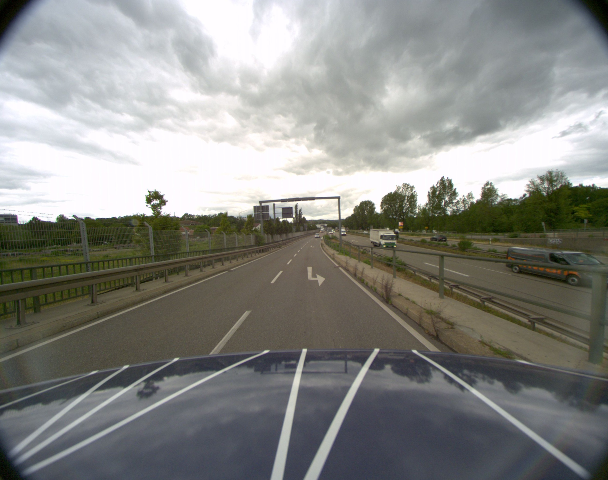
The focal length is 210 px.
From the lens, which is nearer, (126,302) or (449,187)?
(126,302)

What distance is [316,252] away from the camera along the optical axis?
2504 centimetres

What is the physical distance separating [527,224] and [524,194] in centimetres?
694

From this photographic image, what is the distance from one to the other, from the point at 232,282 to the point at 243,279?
68 centimetres

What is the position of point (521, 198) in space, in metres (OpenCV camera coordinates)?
(49.10, -9.97, 48.46)

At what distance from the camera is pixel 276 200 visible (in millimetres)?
30128

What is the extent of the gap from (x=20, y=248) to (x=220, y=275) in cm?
661

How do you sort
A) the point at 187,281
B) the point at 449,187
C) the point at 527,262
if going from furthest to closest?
the point at 449,187
the point at 527,262
the point at 187,281

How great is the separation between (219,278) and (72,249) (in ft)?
17.0

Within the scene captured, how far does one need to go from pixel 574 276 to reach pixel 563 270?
1.77ft

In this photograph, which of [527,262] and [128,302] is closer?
[128,302]

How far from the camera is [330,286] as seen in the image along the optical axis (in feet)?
24.6

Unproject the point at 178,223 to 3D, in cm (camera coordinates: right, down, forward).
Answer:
(-696, -104, 1178)

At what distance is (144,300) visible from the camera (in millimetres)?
6086

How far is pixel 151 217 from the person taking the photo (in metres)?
11.2

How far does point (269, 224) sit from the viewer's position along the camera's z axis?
3448cm

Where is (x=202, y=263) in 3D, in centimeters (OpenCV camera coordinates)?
(-499, 103, 1032)

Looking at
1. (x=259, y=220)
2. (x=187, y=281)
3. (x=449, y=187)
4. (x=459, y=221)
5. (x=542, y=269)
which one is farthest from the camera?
(x=459, y=221)

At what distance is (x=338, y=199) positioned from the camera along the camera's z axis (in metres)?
29.8

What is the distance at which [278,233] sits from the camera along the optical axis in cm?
4216

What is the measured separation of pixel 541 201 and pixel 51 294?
64.0m

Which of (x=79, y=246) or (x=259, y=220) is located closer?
(x=79, y=246)

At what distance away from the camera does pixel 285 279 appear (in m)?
9.21
